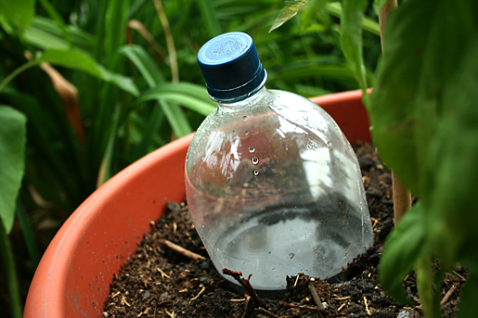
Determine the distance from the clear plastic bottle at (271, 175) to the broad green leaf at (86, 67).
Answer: 16.0 cm
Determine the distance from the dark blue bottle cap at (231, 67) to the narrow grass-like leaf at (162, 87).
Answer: 18.6 cm
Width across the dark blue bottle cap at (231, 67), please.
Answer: 3.0 cm
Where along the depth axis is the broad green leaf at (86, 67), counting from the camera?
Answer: 41.6 cm
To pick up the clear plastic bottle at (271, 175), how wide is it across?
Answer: 8.7 cm
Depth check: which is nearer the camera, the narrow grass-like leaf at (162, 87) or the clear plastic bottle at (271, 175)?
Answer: The clear plastic bottle
